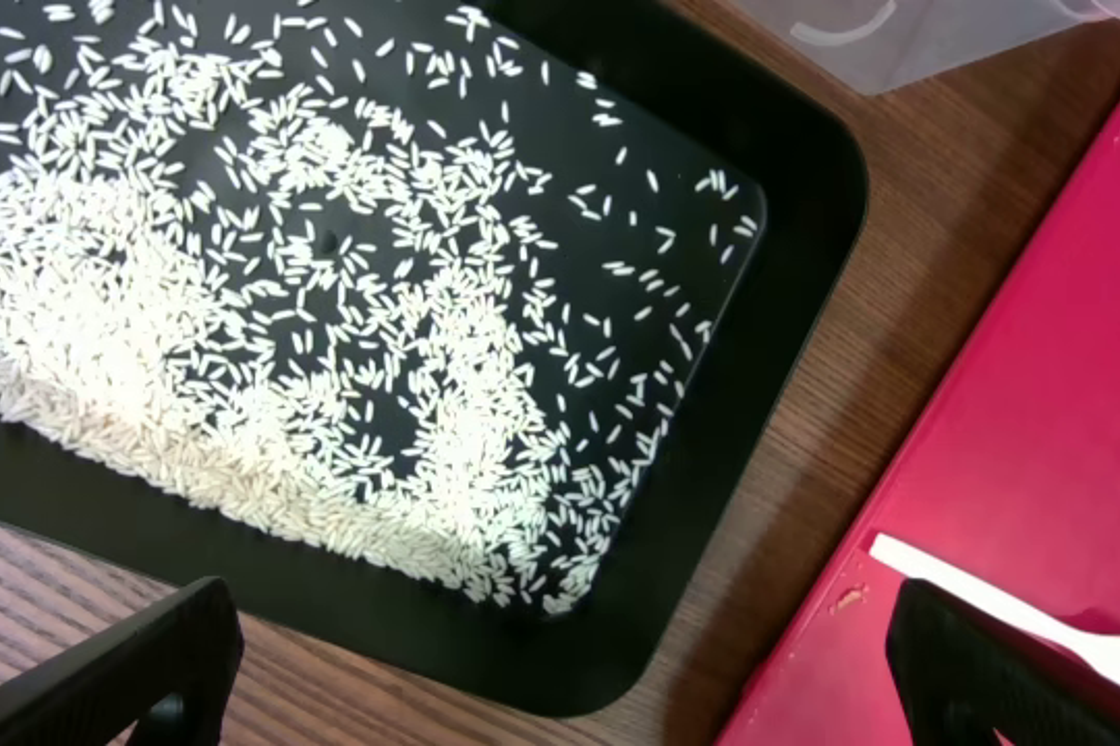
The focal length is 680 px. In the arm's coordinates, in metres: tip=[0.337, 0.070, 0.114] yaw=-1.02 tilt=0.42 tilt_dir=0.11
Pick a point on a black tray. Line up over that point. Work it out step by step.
Black tray: at (561, 664)
Going straight down, the gripper lands at: (494, 449)
Gap right in the picture ≈ 0.019 m
Gap up in the picture ≈ -0.065 m
Picture right, in the arm's axes = (cos(yaw), sin(yaw)) = (cos(-1.02), sin(-1.02)) = (0.523, -0.852)
Picture up, in the arm's axes = (-sin(yaw), cos(yaw)) = (0.852, 0.523)
Move = gap right × picture right + gap up × picture up = 0.019 × (0.523, -0.852) + (-0.065) × (0.852, 0.523) = (-0.045, -0.050) m
New position = tip + move = (0.337, 0.070) + (-0.045, -0.050) = (0.292, 0.020) m
Distance to move = √((-0.045)² + (-0.050)²) = 0.067 m
Lined up before moving (within 0.02 m)? 0.067 ≥ 0.02, so no
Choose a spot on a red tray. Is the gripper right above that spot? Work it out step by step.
Red tray: at (1054, 485)
Going straight down, the gripper lands at: (494, 449)
Gap right in the picture ≈ 0.217 m
Gap up in the picture ≈ -0.021 m
Picture right, in the arm's axes = (cos(yaw), sin(yaw)) = (cos(-1.02), sin(-1.02)) = (0.523, -0.852)
Picture up, in the arm's axes = (-sin(yaw), cos(yaw)) = (0.852, 0.523)
Move = gap right × picture right + gap up × picture up = 0.217 × (0.523, -0.852) + (-0.021) × (0.852, 0.523) = (0.096, -0.196) m
New position = tip + move = (0.337, 0.070) + (0.096, -0.196) = (0.433, -0.126) m
Distance to move = √(0.096² + (-0.196)²) = 0.218 m
Lined up (within 0.02 m)? 0.218 ≥ 0.02, so no
